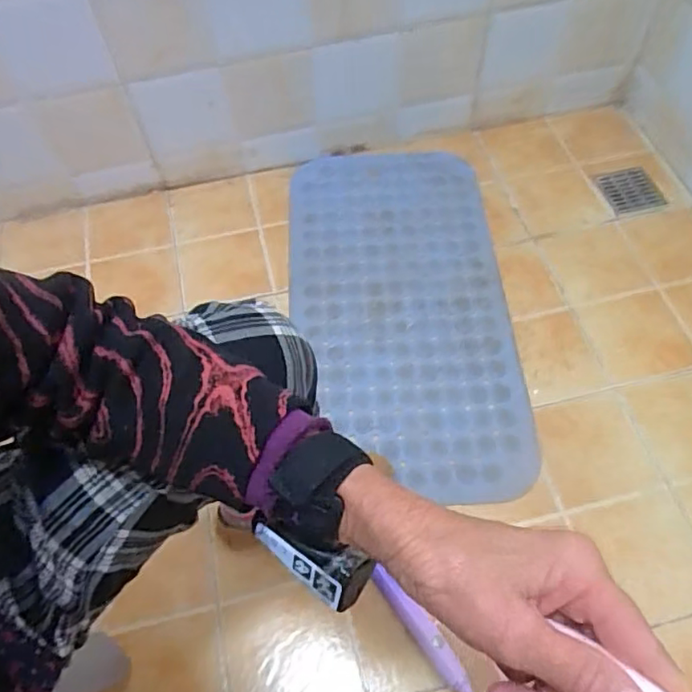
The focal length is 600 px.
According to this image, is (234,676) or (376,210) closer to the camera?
(234,676)

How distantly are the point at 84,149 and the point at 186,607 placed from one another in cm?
72.1

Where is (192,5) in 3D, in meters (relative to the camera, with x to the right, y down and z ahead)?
(-0.213, -0.473, 0.834)

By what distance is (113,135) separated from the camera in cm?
97.1

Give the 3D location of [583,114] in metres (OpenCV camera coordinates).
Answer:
(0.453, -0.442, 1.147)

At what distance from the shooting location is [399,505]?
0.28 m

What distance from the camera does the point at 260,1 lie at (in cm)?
86.3

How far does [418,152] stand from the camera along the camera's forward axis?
1.13 metres

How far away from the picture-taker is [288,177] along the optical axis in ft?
3.61

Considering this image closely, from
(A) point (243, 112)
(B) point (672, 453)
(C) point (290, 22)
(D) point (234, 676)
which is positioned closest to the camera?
(D) point (234, 676)

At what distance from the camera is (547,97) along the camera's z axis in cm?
113.8

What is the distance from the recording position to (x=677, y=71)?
3.268 ft

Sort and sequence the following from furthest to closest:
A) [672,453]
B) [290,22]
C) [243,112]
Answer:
[243,112] > [290,22] > [672,453]

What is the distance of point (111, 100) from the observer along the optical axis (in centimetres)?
92.1

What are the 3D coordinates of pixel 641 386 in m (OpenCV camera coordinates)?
(0.420, 0.058, 0.856)

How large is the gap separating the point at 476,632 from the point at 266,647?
542mm

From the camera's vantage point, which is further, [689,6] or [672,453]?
[689,6]

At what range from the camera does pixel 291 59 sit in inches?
37.48

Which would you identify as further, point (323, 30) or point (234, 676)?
point (323, 30)

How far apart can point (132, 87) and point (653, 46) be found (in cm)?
86.8

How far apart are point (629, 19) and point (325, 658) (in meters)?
1.09

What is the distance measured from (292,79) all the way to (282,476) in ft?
2.79

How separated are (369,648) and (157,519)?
1.356ft
